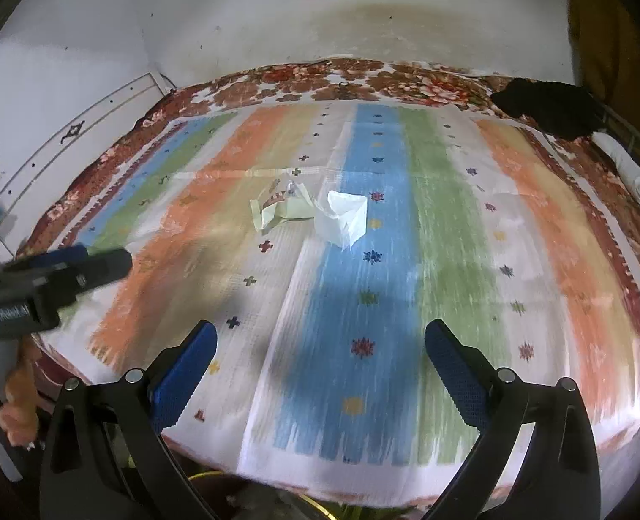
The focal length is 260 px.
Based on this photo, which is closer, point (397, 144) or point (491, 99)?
point (397, 144)

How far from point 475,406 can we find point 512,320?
0.801 feet

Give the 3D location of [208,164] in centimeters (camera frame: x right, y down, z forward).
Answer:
(-25.3, -21.5, 52.1)

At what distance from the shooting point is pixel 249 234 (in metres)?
0.361

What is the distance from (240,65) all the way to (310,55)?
0.343 m

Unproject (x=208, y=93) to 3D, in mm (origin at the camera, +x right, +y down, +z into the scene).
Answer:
(-498, -739, 906)

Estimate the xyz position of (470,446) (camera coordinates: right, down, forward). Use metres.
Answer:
(0.138, 0.173, 0.162)

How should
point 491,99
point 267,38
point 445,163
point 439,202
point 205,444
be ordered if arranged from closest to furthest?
1. point 205,444
2. point 439,202
3. point 445,163
4. point 491,99
5. point 267,38

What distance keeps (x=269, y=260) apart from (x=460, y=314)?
9.39 inches

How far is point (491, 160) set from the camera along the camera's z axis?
43.7 centimetres

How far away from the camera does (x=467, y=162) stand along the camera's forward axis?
0.433 meters

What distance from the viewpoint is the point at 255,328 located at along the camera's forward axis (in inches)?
10.43

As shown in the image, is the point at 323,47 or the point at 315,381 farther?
the point at 323,47

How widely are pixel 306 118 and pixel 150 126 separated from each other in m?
0.725

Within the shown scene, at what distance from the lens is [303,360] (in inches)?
9.29

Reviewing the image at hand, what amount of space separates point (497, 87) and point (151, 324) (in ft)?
4.157

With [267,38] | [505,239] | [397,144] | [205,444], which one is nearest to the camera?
[205,444]

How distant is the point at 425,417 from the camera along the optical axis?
189 millimetres

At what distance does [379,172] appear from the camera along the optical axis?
0.423 metres

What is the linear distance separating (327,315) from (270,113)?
0.656m

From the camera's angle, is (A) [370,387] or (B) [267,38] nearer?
(A) [370,387]

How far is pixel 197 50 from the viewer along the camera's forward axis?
2.793ft

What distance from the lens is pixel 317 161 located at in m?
0.465
